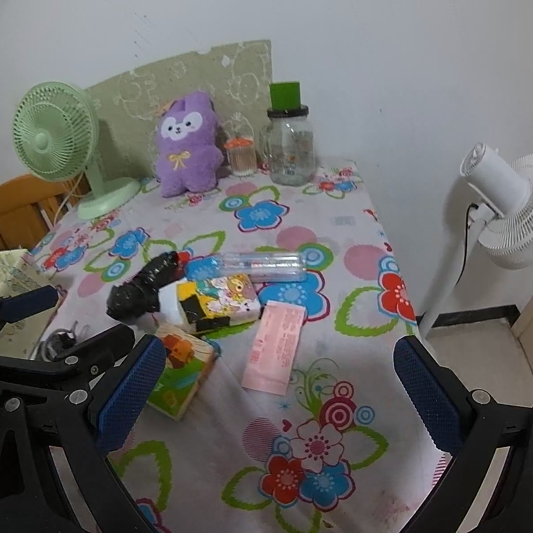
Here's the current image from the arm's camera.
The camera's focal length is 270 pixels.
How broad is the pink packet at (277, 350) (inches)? 1.6
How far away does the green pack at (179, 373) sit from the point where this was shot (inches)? 7.7
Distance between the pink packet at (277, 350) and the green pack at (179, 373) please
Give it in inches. 3.4
